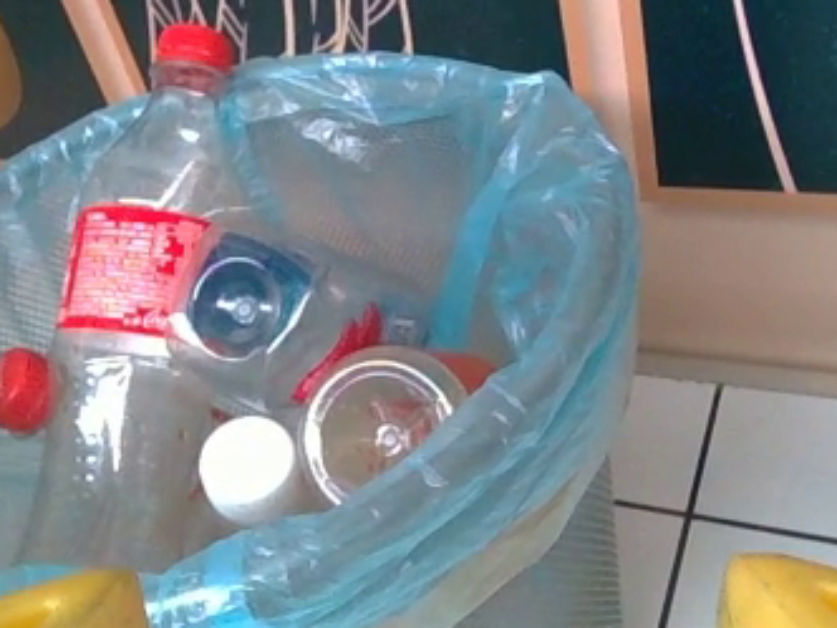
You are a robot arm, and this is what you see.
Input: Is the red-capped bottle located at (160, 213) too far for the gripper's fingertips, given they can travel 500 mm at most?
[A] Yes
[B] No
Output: B
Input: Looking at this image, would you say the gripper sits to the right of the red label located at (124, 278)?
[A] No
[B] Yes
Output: B
